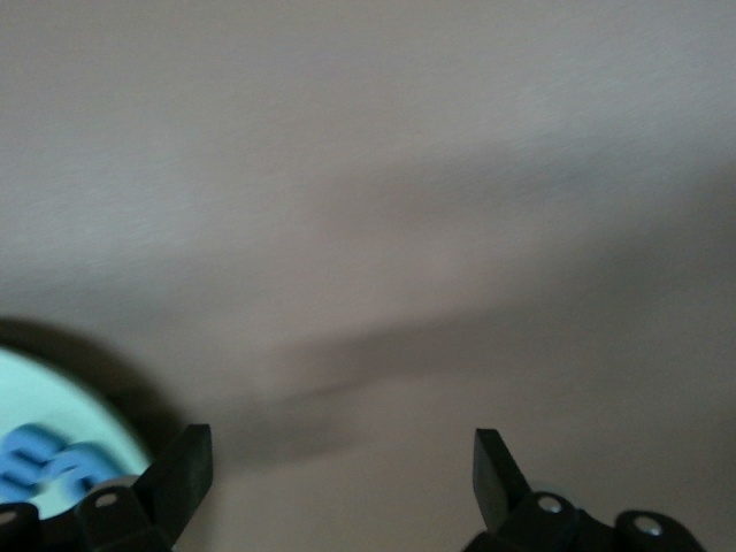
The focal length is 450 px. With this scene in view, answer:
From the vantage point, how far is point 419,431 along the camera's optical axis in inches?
9.33

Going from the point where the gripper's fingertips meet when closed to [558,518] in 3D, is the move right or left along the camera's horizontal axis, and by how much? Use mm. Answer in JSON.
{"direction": "right", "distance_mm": 52}

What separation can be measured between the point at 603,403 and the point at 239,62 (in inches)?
9.97

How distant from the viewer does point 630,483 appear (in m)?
0.253

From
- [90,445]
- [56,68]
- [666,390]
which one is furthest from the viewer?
[666,390]

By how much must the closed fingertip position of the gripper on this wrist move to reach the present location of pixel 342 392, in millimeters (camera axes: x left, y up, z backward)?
(5, 5, -65)

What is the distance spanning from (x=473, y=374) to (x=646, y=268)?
10.7 cm

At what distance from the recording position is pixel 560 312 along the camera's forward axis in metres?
0.232

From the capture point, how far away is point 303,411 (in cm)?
23.0

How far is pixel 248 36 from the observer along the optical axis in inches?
7.80

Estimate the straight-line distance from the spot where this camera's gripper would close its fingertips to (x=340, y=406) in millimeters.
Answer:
67

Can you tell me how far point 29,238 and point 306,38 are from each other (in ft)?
0.518

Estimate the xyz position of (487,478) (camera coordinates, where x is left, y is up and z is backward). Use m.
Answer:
(-0.034, -0.059, -0.132)

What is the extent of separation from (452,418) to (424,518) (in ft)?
0.200

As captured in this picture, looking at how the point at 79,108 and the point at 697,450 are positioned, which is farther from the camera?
the point at 697,450

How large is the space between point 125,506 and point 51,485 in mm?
166

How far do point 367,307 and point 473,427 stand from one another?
3.46 inches

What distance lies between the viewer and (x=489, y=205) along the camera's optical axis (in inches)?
8.64

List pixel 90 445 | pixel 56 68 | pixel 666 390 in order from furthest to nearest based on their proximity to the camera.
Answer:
pixel 666 390 → pixel 90 445 → pixel 56 68

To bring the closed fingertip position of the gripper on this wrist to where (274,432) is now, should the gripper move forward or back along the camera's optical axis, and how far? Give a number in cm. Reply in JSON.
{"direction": "forward", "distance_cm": 6.6}

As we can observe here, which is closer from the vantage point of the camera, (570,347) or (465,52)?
(465,52)

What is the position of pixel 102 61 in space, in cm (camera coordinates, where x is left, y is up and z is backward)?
(11.9, 9.7, -19.5)

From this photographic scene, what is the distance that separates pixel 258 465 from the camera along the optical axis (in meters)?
0.233

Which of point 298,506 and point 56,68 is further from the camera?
point 298,506

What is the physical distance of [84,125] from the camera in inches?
7.84

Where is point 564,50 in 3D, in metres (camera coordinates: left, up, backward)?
(-0.091, 0.110, -0.210)

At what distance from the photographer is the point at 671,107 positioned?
21.9cm
